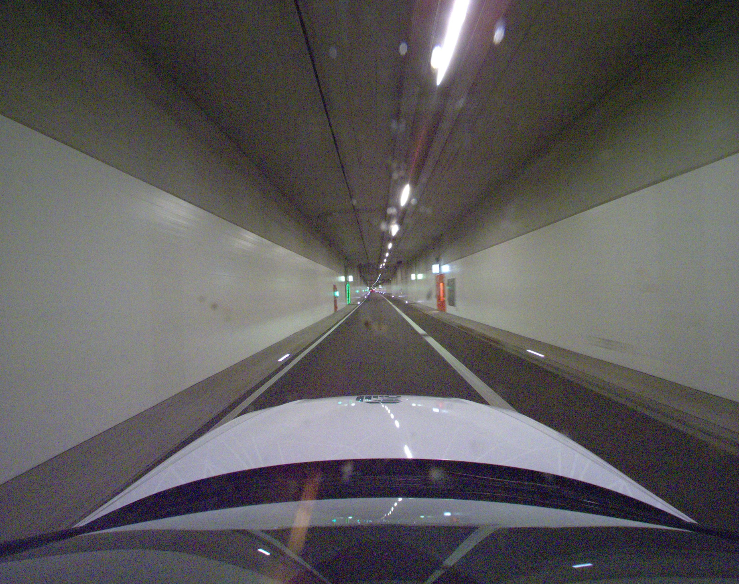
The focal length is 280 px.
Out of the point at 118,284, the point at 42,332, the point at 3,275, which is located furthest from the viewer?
the point at 118,284

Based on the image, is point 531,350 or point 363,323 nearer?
point 531,350

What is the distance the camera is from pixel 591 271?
5.66m

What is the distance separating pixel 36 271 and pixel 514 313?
994 centimetres

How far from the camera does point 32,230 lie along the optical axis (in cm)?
252

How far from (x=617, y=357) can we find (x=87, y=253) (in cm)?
807

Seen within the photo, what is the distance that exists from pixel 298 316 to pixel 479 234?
26.6ft

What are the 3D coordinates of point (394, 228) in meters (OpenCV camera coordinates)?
(1.14, -3.46, 15.63)

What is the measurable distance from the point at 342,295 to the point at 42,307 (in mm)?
22457

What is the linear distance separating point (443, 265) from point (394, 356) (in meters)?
12.7

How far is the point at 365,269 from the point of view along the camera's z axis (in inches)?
2221

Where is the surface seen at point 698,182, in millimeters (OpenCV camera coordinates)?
(4383, -1435, 3747)

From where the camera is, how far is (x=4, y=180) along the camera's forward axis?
2323 mm

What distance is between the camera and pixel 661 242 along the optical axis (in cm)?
425

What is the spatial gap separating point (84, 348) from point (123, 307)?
23.5 inches

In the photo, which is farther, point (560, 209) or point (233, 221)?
point (560, 209)

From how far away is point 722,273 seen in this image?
354cm

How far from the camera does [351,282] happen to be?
34.6 metres

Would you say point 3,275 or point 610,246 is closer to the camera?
point 3,275

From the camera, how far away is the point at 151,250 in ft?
12.6

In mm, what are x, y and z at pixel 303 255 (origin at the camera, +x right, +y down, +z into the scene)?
(-3072, -1493, 11994)

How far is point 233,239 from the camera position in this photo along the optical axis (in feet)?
19.7

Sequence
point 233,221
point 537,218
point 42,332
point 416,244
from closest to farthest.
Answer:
point 42,332 < point 233,221 < point 537,218 < point 416,244
